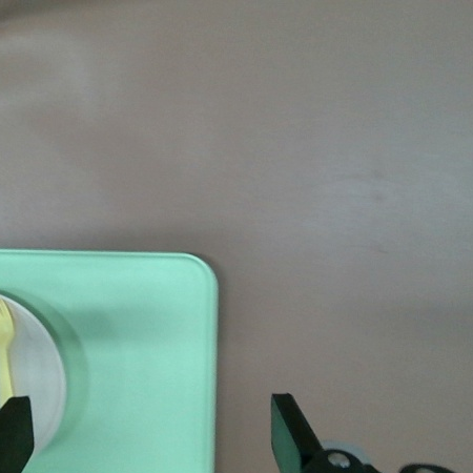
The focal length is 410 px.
**In the picture, would the light-green tray near <128, 317> be moved right or left to get to the plate near <37, 372>?**
Left.

**Judging by the camera view, is the fork near <2, 320> farther away than 7 inches from the gripper's fingertips, straight-line?**
Yes.

